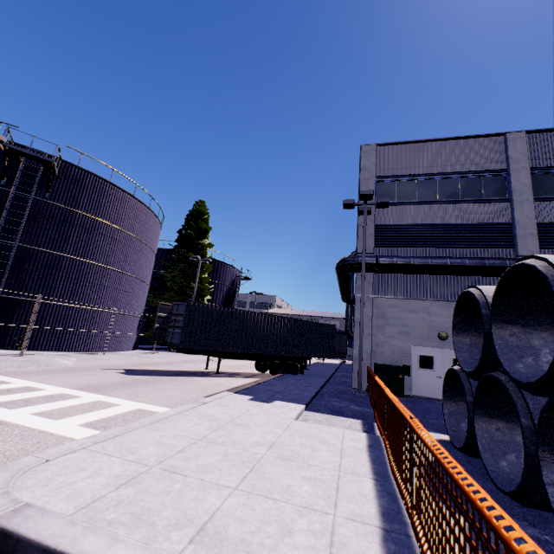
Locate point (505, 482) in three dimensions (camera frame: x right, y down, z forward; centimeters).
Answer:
(396, 355, 479)

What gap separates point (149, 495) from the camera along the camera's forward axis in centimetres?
321

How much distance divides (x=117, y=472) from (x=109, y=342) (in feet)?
65.9

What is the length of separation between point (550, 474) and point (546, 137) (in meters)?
19.7

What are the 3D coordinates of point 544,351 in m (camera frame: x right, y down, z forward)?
(4.59, 1.28, 4.75)

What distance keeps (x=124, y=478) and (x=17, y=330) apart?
1813 cm

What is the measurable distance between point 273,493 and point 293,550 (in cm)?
97

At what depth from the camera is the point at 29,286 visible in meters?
16.6

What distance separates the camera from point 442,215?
16.0 metres

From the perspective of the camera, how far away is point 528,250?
14.3 metres

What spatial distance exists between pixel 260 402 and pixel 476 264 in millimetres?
12304

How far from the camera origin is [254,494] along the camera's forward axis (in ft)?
11.4

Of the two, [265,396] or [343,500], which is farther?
[265,396]

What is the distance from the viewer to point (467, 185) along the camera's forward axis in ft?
53.0

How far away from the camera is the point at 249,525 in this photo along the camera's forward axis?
9.48 ft

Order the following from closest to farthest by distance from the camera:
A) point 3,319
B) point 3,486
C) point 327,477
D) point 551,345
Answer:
1. point 3,486
2. point 327,477
3. point 551,345
4. point 3,319

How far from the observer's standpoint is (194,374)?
14.9 metres

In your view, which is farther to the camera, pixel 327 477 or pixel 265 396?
pixel 265 396

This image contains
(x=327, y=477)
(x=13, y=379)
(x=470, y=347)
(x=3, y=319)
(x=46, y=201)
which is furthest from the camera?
(x=46, y=201)

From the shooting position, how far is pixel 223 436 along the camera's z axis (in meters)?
5.36

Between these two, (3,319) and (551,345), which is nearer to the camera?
(551,345)

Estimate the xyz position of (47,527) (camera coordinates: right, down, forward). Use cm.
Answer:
(-210, 228, 253)

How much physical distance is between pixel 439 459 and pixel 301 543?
160 centimetres
